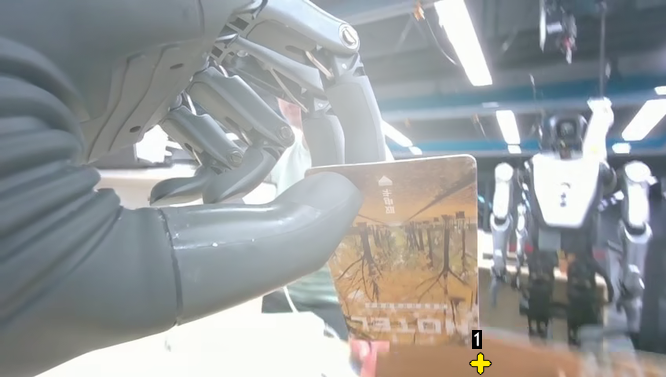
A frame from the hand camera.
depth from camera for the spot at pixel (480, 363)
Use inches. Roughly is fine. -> approximately 9 inches
